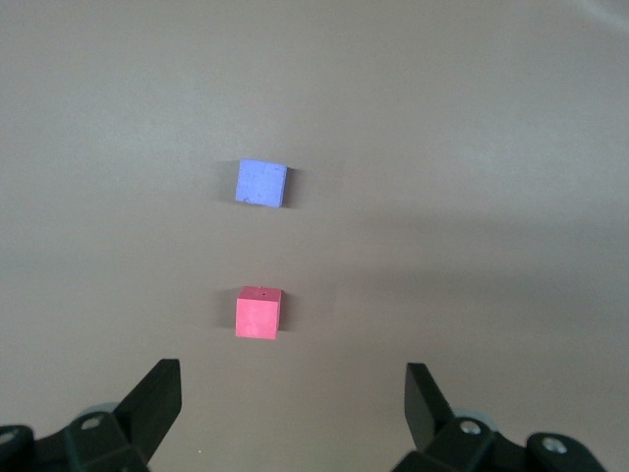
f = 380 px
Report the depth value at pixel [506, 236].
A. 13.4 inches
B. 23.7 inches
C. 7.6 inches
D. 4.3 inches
B

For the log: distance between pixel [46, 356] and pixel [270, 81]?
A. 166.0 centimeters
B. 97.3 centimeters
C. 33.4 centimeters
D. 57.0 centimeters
D

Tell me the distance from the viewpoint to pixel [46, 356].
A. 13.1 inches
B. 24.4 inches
B

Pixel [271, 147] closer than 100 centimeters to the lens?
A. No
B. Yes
B

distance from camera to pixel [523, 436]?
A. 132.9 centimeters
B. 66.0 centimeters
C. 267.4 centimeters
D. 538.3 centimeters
B

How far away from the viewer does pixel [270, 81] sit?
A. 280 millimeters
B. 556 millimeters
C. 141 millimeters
B

